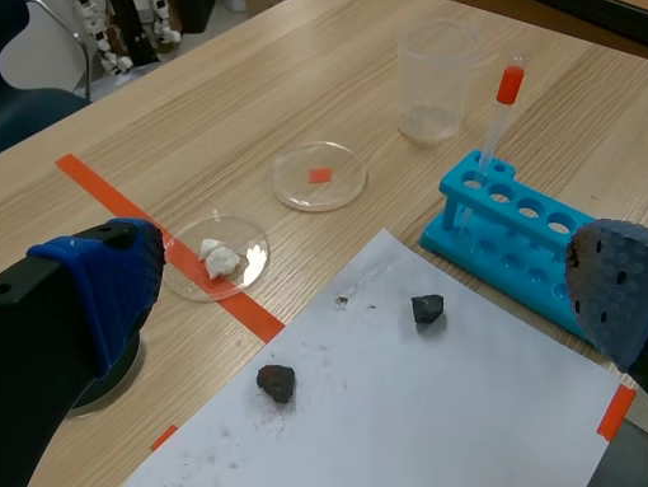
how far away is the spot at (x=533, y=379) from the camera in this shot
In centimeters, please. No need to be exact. Around 34 cm.
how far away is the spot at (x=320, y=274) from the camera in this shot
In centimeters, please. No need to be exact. Around 40 cm.
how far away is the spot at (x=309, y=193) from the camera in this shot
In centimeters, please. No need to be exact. Around 46 cm.
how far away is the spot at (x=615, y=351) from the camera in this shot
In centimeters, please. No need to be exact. Around 10 cm.
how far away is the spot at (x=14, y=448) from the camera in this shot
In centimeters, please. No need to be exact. Around 7 cm.
